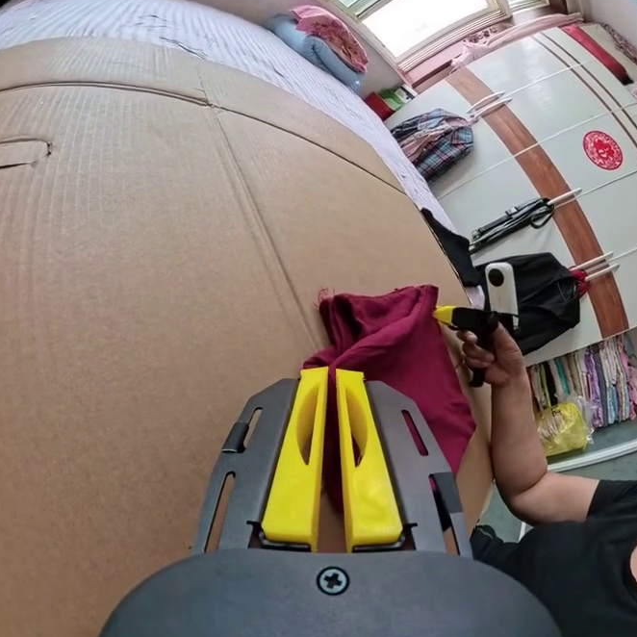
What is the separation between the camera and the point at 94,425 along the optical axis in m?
0.12

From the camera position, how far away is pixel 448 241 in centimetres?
121.6

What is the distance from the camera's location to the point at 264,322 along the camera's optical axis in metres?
0.25

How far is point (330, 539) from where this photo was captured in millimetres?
184

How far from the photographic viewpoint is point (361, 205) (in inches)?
22.40

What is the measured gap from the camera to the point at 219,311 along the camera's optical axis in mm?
226

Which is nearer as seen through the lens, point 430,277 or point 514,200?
point 430,277

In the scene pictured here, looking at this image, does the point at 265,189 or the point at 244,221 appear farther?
the point at 265,189

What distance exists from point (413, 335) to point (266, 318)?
0.672 feet

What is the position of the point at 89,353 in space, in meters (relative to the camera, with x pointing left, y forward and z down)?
(0.150, 0.140, 0.015)

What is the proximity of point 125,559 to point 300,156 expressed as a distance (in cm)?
61.1

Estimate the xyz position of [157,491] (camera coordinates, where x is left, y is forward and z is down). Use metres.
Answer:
(0.103, 0.128, 0.102)

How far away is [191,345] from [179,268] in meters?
0.07

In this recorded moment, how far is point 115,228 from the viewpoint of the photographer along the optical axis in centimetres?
19.1

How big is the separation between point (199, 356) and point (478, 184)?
287.3 centimetres

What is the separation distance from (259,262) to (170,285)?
0.10 meters

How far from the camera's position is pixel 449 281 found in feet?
2.65

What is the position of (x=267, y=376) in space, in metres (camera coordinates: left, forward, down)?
(0.044, 0.227, 0.049)

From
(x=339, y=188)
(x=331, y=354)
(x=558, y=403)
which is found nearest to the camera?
(x=331, y=354)

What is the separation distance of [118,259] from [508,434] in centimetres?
68.0

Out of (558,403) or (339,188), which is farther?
(558,403)

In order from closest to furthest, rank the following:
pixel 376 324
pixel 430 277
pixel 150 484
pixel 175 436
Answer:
pixel 150 484
pixel 175 436
pixel 376 324
pixel 430 277

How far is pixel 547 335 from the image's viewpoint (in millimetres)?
1762
